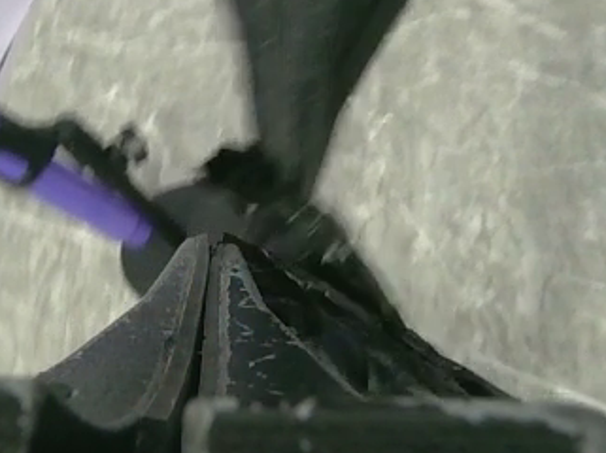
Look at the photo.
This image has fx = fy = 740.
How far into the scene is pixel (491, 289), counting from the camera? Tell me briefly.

The range from the camera to pixel (491, 289) is 53.5 cm.

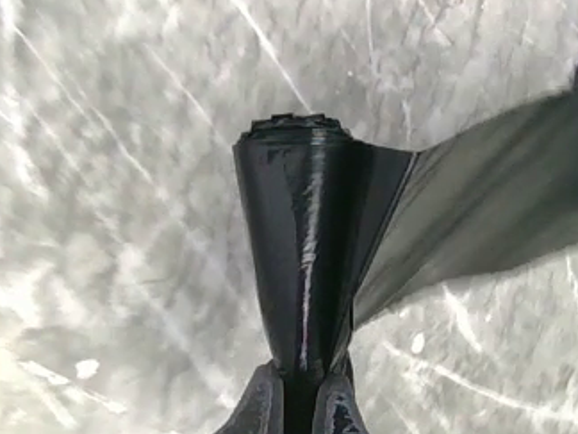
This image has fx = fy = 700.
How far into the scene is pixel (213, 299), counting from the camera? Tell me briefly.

The range from the camera to pixel (213, 299) is 29.0 cm.

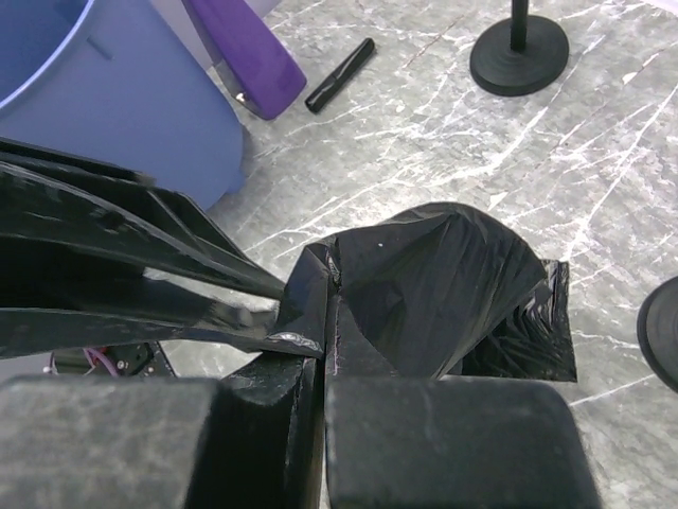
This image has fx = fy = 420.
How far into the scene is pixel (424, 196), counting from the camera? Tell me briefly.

The range from the camera to pixel (424, 196) is 48.2 cm.

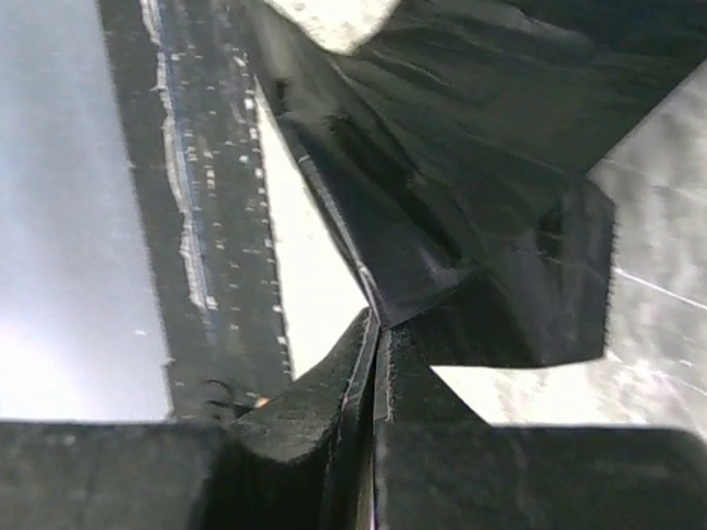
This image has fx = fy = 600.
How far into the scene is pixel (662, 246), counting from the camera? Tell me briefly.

The range from the camera to pixel (662, 246) is 22.7 cm.

